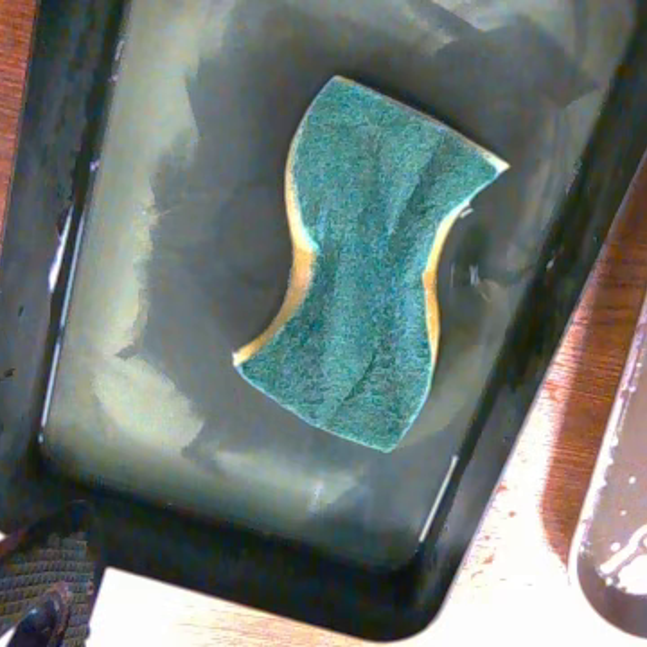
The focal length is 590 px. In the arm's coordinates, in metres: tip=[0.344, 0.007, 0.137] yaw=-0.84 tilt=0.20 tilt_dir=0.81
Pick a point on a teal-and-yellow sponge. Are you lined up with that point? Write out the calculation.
Teal-and-yellow sponge: pixel (363, 270)
Going straight down, the gripper lands at: (396, 335)
Gap right in the picture ≈ -0.012 m
Gap up in the picture ≈ 0.023 m
Picture right, in the arm's axes = (cos(yaw), sin(yaw)) = (cos(-0.84), sin(-0.84)) = (0.667, -0.745)
Picture up, in the arm's axes = (-sin(yaw), cos(yaw)) = (0.745, 0.667)
Move = gap right × picture right + gap up × picture up = -0.012 × (0.667, -0.745) + 0.023 × (0.745, 0.667) = (0.009, 0.024) m
Goal = tip + move = (0.344, 0.007) + (0.009, 0.024) = (0.353, 0.031) m
Length of the move = √(0.009² + 0.024²) = 0.026 m
Lined up (within 0.02 m)? 0.026 ≥ 0.02, so no
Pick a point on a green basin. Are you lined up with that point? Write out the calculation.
Green basin: pixel (69, 270)
Going straight down, the gripper lands at: (396, 335)
Gap right in the picture ≈ -0.131 m
Gap up in the picture ≈ 0.018 m
Picture right, in the arm's axes = (cos(yaw), sin(yaw)) = (cos(-0.84), sin(-0.84)) = (0.667, -0.745)
Picture up, in the arm's axes = (-sin(yaw), cos(yaw)) = (0.745, 0.667)
Move = gap right × picture right + gap up × picture up = -0.131 × (0.667, -0.745) + 0.018 × (0.745, 0.667) = (-0.074, 0.110) m
Goal = tip + move = (0.344, 0.007) + (-0.074, 0.110) = (0.270, 0.117) m
Length of the move = √((-0.074)² + 0.110²) = 0.133 m
Lined up (within 0.02 m)? 0.133 ≥ 0.02, so no
